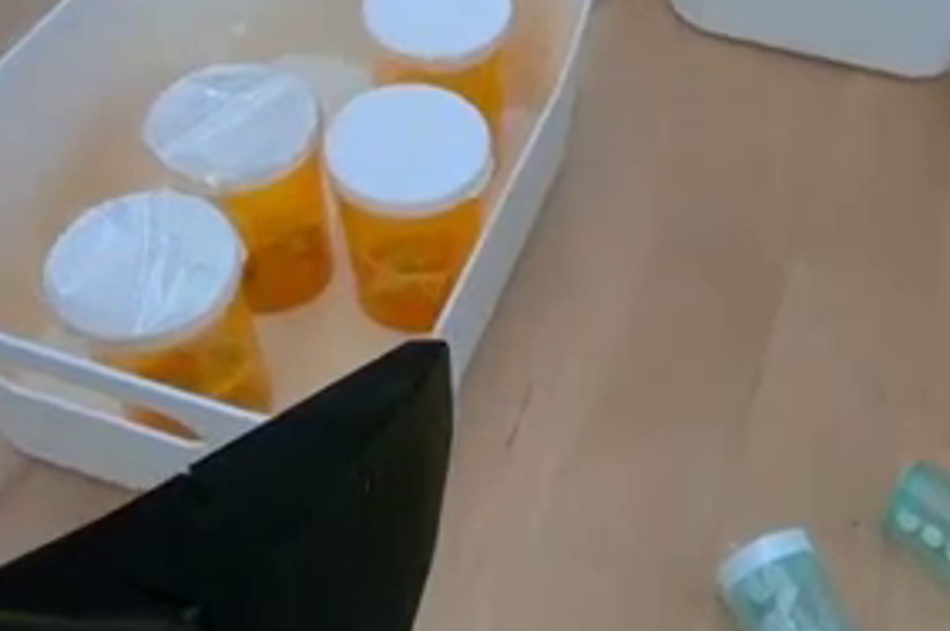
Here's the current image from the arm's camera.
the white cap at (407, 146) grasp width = 44 millimeters
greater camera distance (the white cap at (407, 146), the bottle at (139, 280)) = the white cap
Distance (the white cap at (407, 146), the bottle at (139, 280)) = 76 millimeters
